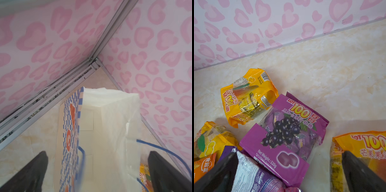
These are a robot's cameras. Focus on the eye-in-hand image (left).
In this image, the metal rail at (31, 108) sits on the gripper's left.
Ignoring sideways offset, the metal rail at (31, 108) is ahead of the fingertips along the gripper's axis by 31.3 cm.
